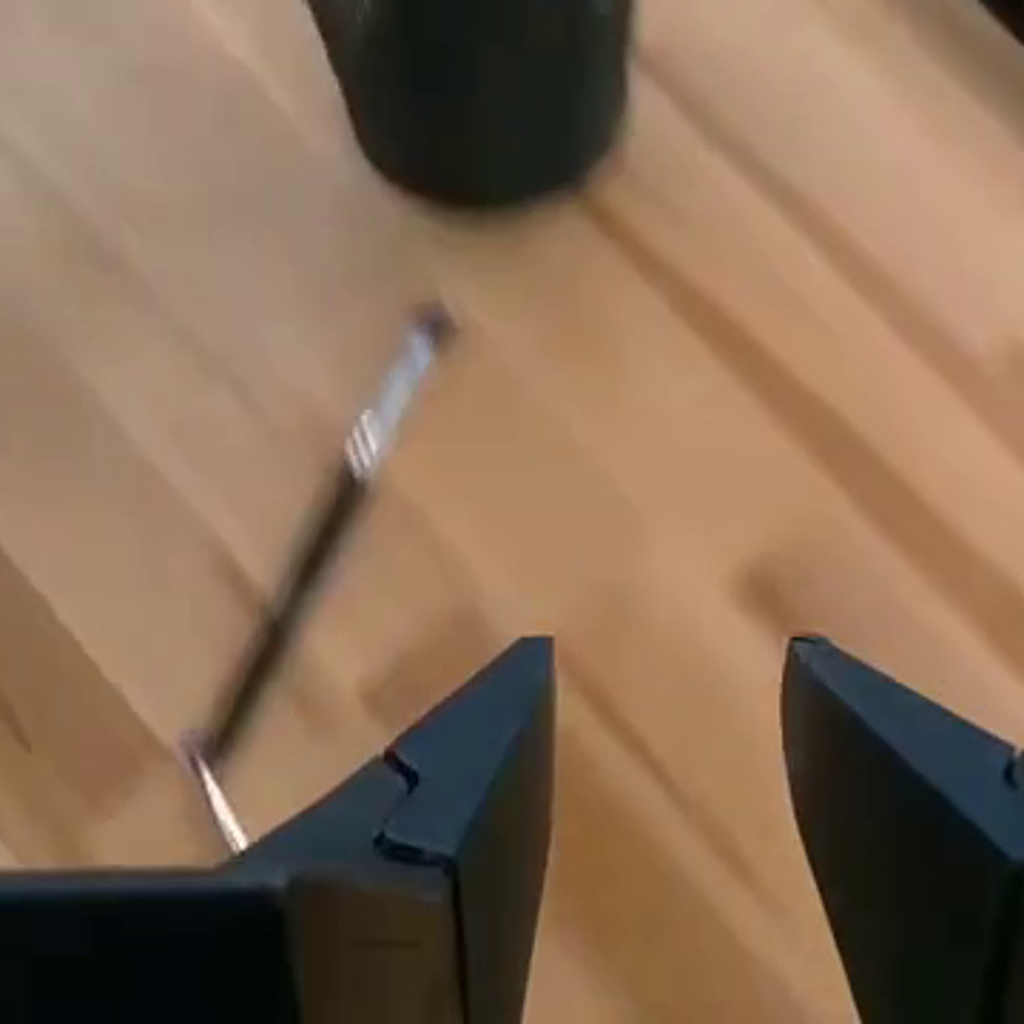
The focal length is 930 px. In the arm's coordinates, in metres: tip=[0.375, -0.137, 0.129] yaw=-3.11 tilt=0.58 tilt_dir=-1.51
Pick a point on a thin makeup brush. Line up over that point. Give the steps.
Thin makeup brush: at (322, 541)
Spot straight below the gripper: (646, 701)
Offset right in the picture ≈ -0.085 m
Offset up in the picture ≈ 0.041 m
Picture right, in the arm's axes = (cos(yaw), sin(yaw)) = (cos(-3.11), sin(-3.11)) = (-1.000, -0.032)
Picture up, in the arm's axes = (-sin(yaw), cos(yaw)) = (0.032, -1.000)
Move = offset right × picture right + offset up × picture up = -0.085 × (-1.000, -0.032) + 0.041 × (0.032, -1.000) = (0.086, -0.038) m
New position = tip + move = (0.375, -0.137) + (0.086, -0.038) = (0.461, -0.175) m
Distance to move = √(0.086² + (-0.038)²) = 0.094 m
Lined up before the move (within 0.02 m)? 0.094 ≥ 0.02, so no
